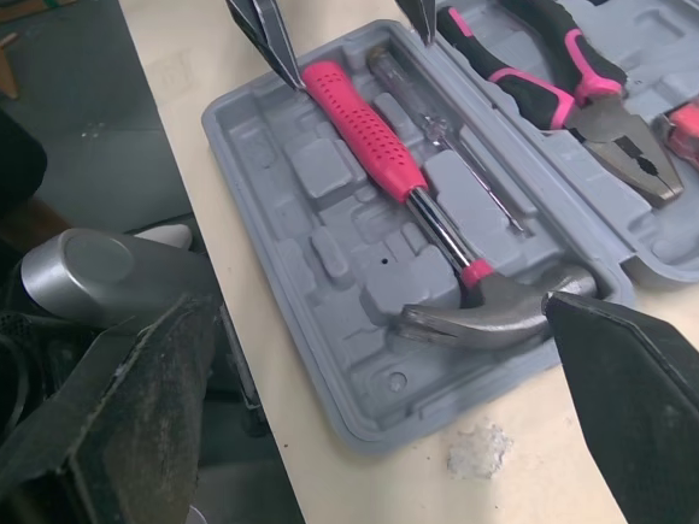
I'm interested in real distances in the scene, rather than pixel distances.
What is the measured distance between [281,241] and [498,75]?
13.4cm

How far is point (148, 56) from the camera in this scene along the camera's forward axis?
0.325m

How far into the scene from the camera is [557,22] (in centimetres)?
23.7

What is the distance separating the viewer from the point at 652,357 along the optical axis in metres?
0.066

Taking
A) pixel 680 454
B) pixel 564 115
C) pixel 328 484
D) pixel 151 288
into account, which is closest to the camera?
pixel 680 454

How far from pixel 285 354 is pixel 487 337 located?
8.7 cm

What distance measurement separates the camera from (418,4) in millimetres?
185

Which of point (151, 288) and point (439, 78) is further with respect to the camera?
point (151, 288)

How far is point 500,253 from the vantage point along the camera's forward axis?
19.7 cm

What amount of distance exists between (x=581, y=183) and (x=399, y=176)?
0.078 meters

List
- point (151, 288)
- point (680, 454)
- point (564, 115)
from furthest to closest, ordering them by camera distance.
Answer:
1. point (151, 288)
2. point (564, 115)
3. point (680, 454)

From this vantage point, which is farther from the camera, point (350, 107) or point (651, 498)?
point (350, 107)

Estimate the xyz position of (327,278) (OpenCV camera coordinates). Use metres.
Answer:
(-0.010, 0.007, 0.211)

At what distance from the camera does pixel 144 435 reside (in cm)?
6.5

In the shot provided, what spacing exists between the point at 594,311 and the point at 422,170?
0.149 m

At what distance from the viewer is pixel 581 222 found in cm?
19.2

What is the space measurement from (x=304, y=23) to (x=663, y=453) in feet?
1.027

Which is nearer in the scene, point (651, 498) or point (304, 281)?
point (651, 498)

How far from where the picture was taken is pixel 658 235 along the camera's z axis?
19.2cm

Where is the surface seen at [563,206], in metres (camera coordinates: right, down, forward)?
(0.089, -0.023, 0.197)

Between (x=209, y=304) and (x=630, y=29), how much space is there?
0.262 meters

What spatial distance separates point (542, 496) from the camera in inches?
6.69

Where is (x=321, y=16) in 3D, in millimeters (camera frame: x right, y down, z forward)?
(-19, -161, 308)
